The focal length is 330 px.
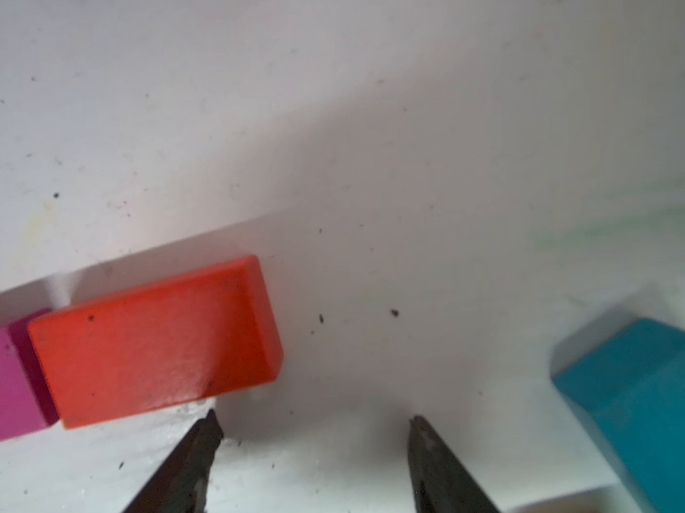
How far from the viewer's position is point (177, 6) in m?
0.077

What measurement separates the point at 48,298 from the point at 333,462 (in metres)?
0.096

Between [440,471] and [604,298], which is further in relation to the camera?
[604,298]

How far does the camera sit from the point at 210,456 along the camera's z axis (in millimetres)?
93

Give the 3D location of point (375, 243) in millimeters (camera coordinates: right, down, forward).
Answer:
(8, -3, 90)

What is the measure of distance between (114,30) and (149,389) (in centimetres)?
8.7

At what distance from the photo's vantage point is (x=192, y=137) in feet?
0.271

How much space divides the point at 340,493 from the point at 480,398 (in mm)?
50

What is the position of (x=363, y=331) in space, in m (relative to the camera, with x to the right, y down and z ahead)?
(0.005, 0.020, 0.094)

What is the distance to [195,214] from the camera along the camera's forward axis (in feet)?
0.282

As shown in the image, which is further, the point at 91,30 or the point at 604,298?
the point at 604,298

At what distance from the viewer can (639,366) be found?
8.6 centimetres

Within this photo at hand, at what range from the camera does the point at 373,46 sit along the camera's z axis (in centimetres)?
8.2

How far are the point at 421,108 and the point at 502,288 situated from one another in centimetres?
5.0

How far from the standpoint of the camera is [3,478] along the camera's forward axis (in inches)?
3.77

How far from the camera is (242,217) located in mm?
87

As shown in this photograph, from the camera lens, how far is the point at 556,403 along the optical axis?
0.100m

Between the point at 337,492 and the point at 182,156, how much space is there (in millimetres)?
103

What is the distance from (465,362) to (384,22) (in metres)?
0.086

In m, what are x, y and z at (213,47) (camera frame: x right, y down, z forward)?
(-0.033, -0.050, 0.079)
